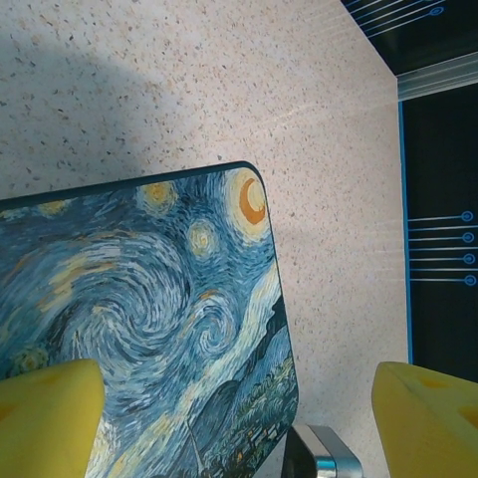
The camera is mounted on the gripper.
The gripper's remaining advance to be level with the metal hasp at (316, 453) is 4.4 centimetres.
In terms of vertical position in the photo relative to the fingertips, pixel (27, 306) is further up.
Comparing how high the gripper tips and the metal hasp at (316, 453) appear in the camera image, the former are higher.
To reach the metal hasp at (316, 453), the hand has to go right.
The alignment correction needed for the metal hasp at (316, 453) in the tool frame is 3.7 centimetres right and 9.3 centimetres down.
